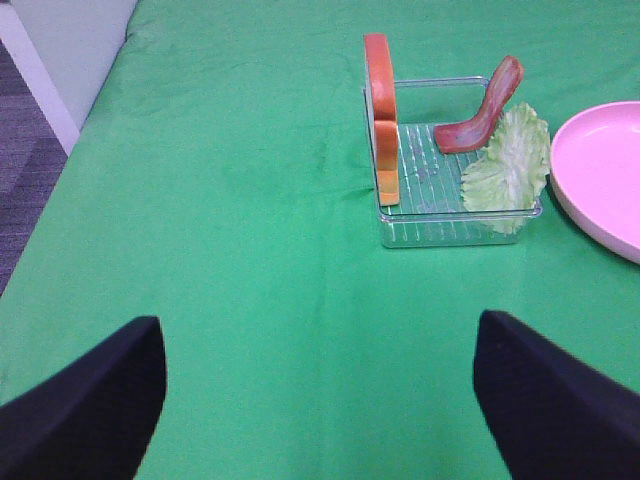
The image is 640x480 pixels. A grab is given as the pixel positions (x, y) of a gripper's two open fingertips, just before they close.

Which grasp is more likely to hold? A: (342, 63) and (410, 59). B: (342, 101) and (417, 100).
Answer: B

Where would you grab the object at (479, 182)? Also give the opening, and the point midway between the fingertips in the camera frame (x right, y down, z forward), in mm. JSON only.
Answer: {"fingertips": [[357, 115], [407, 112]], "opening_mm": 41, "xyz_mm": [53, -86, 409]}

